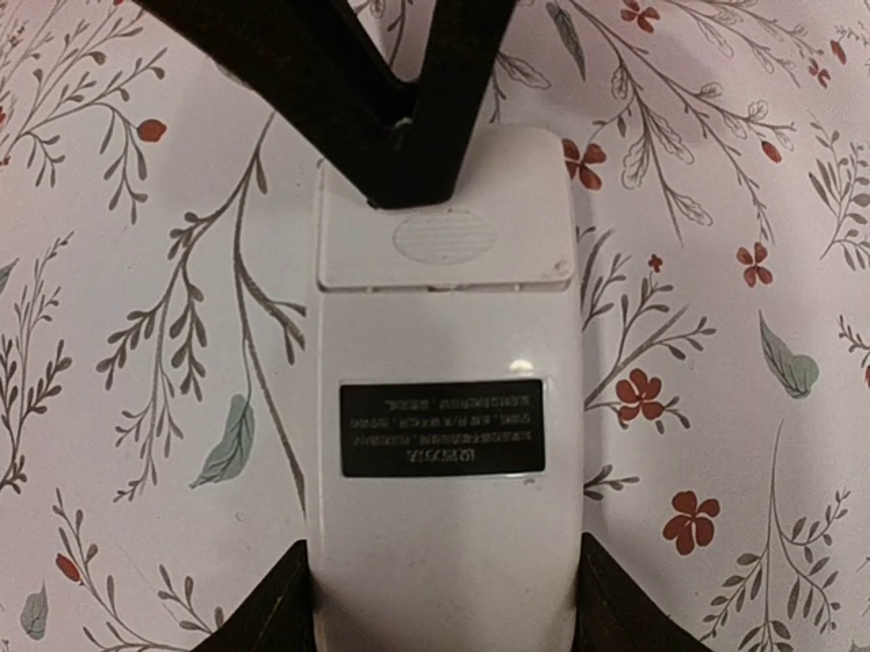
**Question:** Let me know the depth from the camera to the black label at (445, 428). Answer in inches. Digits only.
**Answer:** 3.2

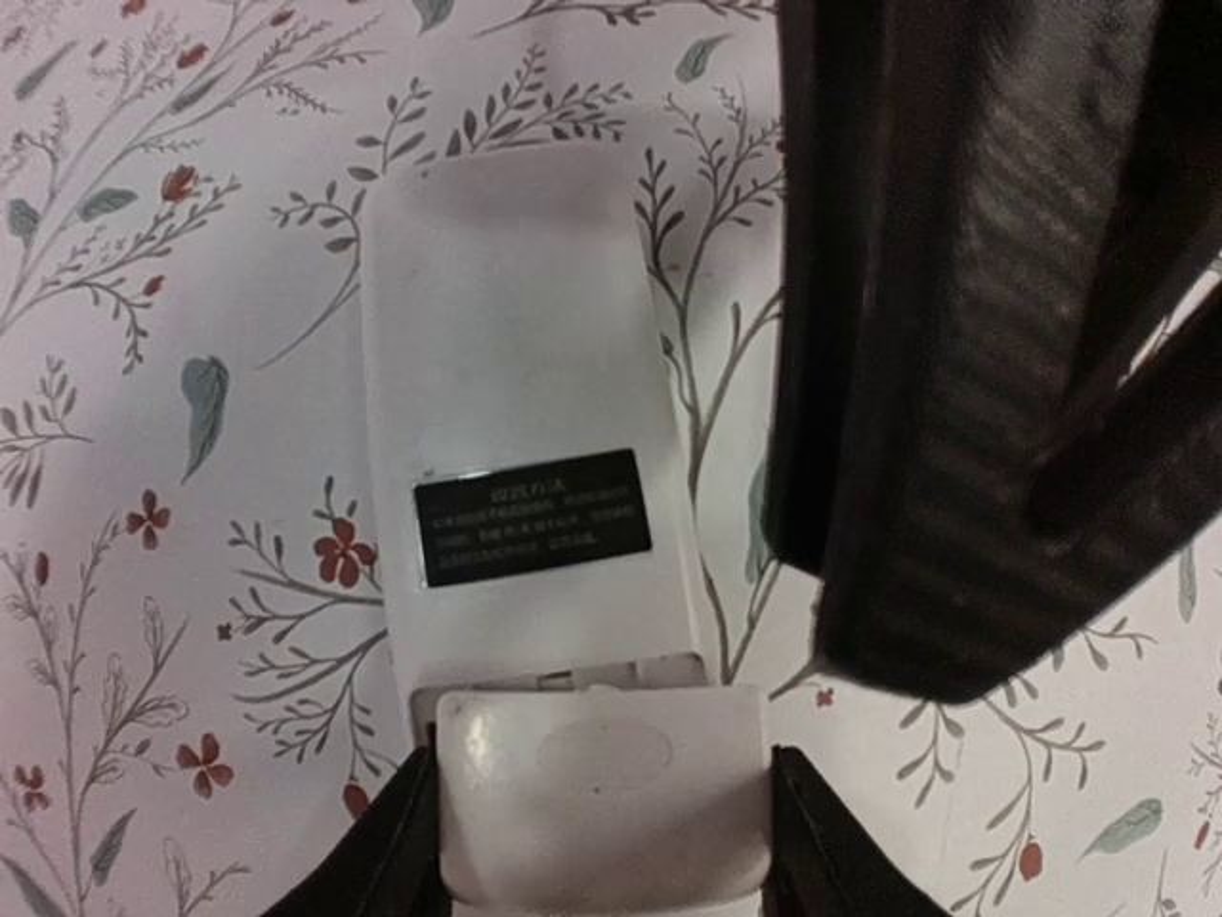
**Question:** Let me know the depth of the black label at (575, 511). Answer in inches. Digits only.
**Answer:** 4.1

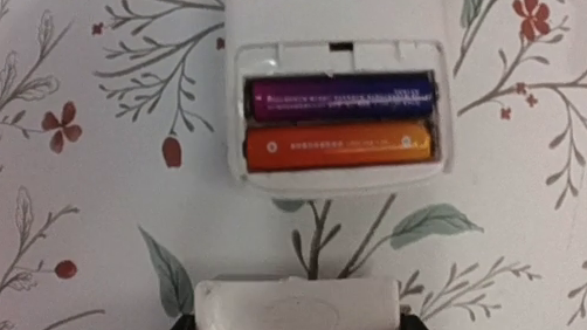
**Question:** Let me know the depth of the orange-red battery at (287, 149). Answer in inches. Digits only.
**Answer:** 3.5

